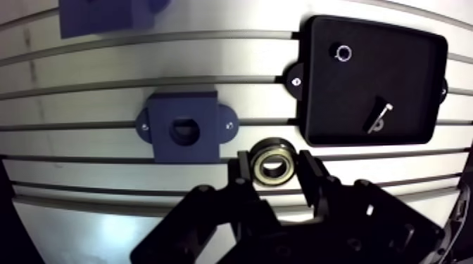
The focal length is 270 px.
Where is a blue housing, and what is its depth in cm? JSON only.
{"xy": [162, 134], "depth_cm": 28.7}
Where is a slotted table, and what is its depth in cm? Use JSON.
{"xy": [84, 99], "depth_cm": 29.7}
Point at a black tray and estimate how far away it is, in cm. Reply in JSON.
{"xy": [394, 85], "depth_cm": 28.5}
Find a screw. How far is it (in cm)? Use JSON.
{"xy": [379, 115], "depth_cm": 28.9}
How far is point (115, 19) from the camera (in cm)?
19.6
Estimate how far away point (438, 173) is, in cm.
34.3
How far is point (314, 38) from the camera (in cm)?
25.0
